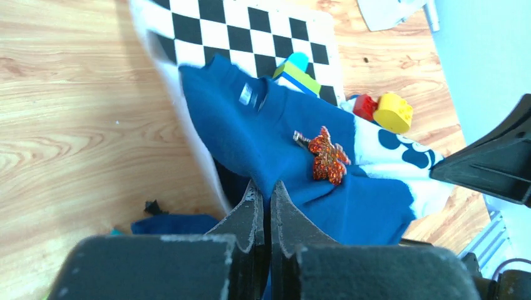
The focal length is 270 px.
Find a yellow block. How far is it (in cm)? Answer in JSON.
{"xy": [393, 114], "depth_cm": 40.1}
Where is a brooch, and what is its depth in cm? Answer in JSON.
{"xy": [330, 160], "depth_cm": 22.3}
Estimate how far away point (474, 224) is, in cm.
63.3
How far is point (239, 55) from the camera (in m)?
0.37
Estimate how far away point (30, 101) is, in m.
0.25
